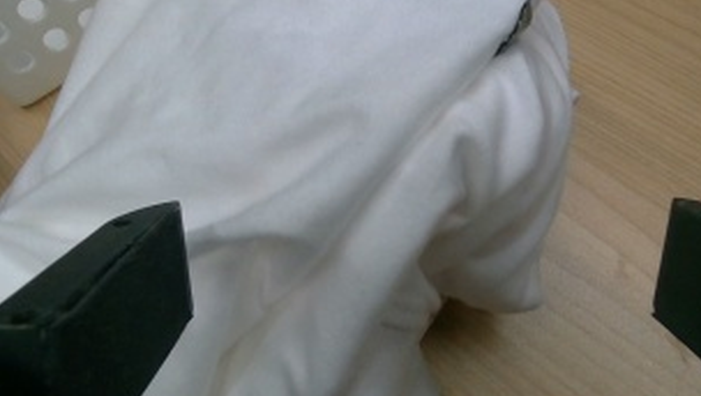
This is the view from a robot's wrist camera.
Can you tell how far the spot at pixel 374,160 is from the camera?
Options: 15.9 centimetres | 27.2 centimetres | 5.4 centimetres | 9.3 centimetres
9.3 centimetres
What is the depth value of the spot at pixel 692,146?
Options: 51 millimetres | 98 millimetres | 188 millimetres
188 millimetres
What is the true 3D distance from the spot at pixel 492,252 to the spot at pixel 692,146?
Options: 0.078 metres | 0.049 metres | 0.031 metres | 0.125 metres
0.125 metres
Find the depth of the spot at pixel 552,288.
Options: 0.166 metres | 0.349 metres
0.166 metres
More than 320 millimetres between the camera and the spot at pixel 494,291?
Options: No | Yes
No
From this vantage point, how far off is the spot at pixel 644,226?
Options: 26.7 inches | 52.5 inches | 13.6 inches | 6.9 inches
6.9 inches
